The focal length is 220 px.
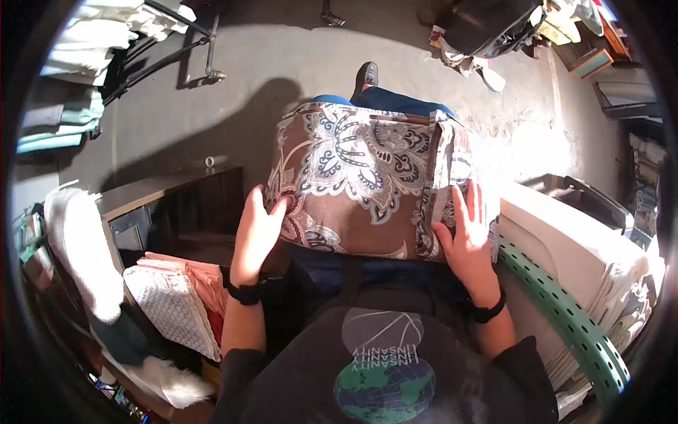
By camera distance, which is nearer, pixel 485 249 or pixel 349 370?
pixel 349 370

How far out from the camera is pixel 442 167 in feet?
1.089

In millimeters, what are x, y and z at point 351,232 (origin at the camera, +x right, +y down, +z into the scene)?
(13, 40, 355)

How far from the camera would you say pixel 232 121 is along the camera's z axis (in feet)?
3.377

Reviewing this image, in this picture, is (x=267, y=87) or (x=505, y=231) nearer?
(x=505, y=231)

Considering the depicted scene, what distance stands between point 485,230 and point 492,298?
118mm

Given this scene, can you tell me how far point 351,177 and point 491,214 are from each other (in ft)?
1.006

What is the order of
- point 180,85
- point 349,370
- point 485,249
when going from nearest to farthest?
point 349,370 → point 485,249 → point 180,85

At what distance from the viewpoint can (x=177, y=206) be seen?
1.902 ft

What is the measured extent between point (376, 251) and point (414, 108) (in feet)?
1.196

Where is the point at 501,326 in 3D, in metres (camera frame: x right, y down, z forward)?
(0.271, 0.203, 0.258)

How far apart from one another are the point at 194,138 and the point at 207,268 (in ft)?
3.563

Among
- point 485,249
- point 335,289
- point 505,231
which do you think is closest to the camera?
point 485,249

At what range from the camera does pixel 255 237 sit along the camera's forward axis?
0.334 meters

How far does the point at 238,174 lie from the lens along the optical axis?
1057 mm

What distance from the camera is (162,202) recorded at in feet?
1.614

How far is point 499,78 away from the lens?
3.018 feet

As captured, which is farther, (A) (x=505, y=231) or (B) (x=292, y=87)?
(B) (x=292, y=87)

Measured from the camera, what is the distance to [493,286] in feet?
0.907

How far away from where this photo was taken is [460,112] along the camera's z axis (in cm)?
99.4

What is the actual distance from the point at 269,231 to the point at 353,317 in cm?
19.4

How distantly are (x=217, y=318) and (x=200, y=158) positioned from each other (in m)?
1.089

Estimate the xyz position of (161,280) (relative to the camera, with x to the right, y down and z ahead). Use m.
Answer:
(-0.385, 0.152, 0.317)
